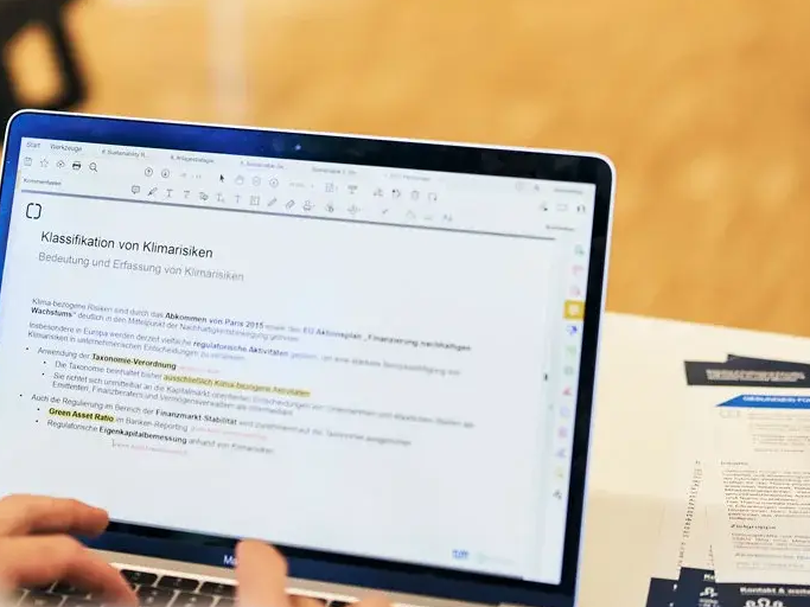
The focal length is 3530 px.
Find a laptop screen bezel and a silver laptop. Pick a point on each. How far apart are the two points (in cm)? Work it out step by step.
Laptop screen bezel: pixel (327, 154), depth ≈ 187.8 cm
Silver laptop: pixel (306, 379), depth ≈ 183.8 cm
Offset across the image ≈ 11.6 cm
Depth offset = 187.8 - 183.8 = 4.0 cm
Total distance = √(offset across the image² + depth offset²) = √(11.6² + 4.0²) = 12.3 cm
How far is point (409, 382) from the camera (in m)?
1.83
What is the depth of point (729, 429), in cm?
203.1
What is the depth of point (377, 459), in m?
1.82
